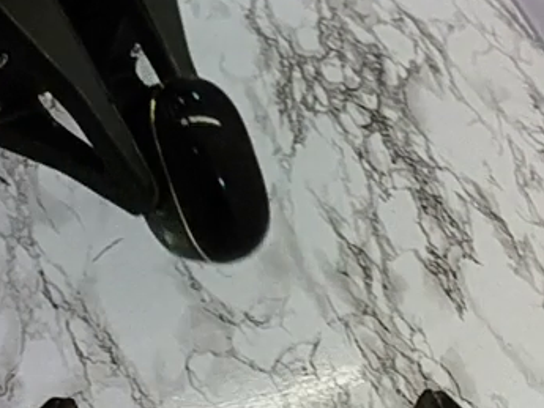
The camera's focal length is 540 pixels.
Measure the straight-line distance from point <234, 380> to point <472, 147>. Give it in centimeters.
Around 32.9 cm, point to point.
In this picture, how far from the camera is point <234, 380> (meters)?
Estimated at 0.368 m.
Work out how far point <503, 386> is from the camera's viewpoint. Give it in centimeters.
It's 42.4 cm away.
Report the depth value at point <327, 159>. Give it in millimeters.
I'd say 465 mm.
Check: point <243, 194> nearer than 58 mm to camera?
no
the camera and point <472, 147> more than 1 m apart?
no
